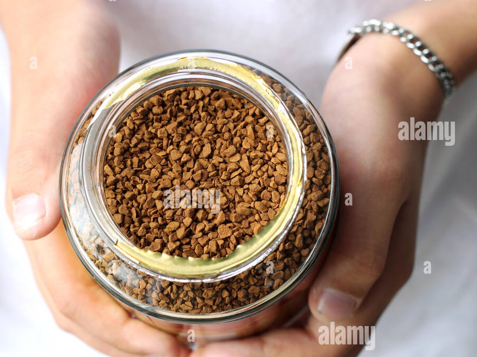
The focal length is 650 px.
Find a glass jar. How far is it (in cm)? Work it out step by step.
Location: (255, 261)
Edges: (150, 58), (252, 332)
Span in the image = sqrt((252 - 150)^2 + (332 - 58)^2) = 292 px
Physical span: about 9.5 cm
Depth = focal length * physical span / span in the image = 650 * 9.5 / 292 = 21.1 cm
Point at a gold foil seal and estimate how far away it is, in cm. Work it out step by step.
Location: (270, 228)
Edges: (213, 277), (225, 60)
Span in the image = sqrt((225 - 213)^2 + (277 - 60)^2) = 217 px
Physical span: about 6.5 cm
Depth = focal length * physical span / span in the image = 650 * 6.5 / 217 = 19.5 cm
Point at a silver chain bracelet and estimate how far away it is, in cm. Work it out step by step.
Location: (410, 43)
Edges: (360, 24), (453, 78)
Span in the image = sqrt((453 - 360)^2 + (78 - 24)^2) = 108 px
Physical span: about 5.0 cm
Depth = focal length * physical span / span in the image = 650 * 5.0 / 108 = 30.1 cm
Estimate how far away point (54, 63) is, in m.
0.266
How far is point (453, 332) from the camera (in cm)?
37.3
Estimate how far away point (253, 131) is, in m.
0.210
